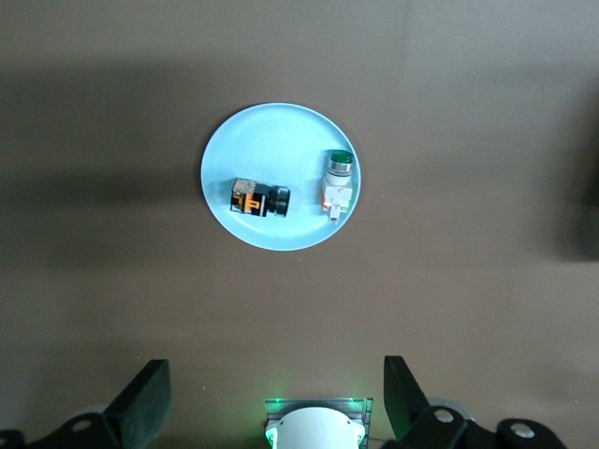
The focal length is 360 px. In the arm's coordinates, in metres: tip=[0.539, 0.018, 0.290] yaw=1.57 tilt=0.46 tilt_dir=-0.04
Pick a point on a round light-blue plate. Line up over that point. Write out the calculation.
Round light-blue plate: pixel (271, 122)
Going straight down, the gripper lands at: (296, 149)
Gap right in the picture ~ -0.027 m
Gap up in the picture ~ 0.032 m
Picture right, in the arm's axes = (cos(yaw), sin(yaw)) = (cos(1.57), sin(1.57)) = (0.001, 1.000)
Picture up, in the arm's axes = (-sin(yaw), cos(yaw)) = (-1.000, 0.001)
Move = gap right * picture right + gap up * picture up = -0.027 * (0.001, 1.000) + 0.032 * (-1.000, 0.001) = (-0.032, -0.027) m
New position = tip + move = (0.539, 0.018) + (-0.032, -0.027) = (0.507, -0.009) m
Distance to move = sqrt((-0.032)**2 + (-0.027)**2) = 0.042 m
Lined up before moving (within 0.02 m)? 0.042 >= 0.02, so no
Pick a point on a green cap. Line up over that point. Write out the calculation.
Green cap: pixel (342, 157)
Going straight down, the gripper lands at: (296, 149)
Gap right in the picture ~ 0.050 m
Gap up in the picture ~ -0.003 m
Picture right, in the arm's axes = (cos(yaw), sin(yaw)) = (cos(1.57), sin(1.57)) = (0.001, 1.000)
Picture up, in the arm's axes = (-sin(yaw), cos(yaw)) = (-1.000, 0.001)
Move = gap right * picture right + gap up * picture up = 0.050 * (0.001, 1.000) + (-0.003) * (-1.000, 0.001) = (0.003, 0.050) m
New position = tip + move = (0.539, 0.018) + (0.003, 0.050) = (0.542, 0.068) m
Distance to move = sqrt(0.003**2 + 0.050**2) = 0.050 m
Lined up before moving (within 0.02 m)? 0.050 >= 0.02, so no
